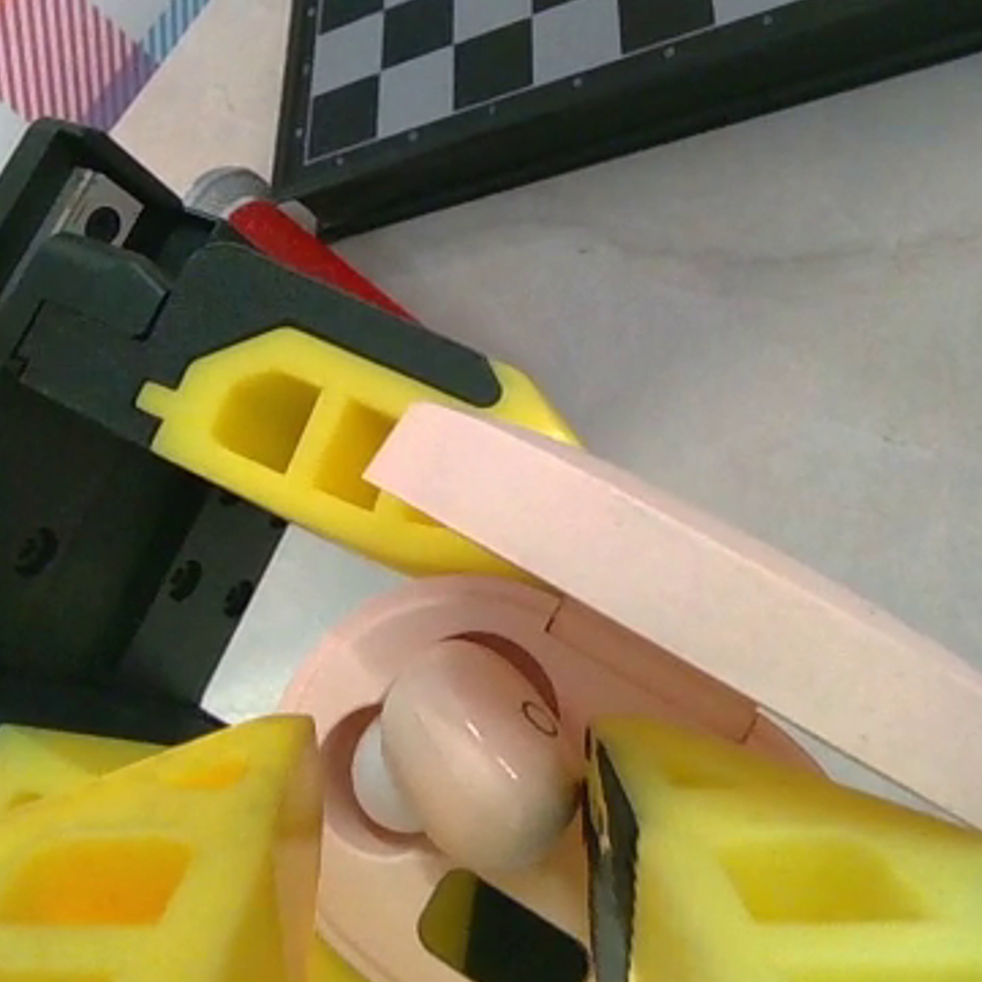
Estimate how far from the lens the pink earbud is. Use cm.
Answer: 9.3 centimeters.
How much jaw opening does the pink earbud require, in cm?
Answer: 1.9 centimeters.
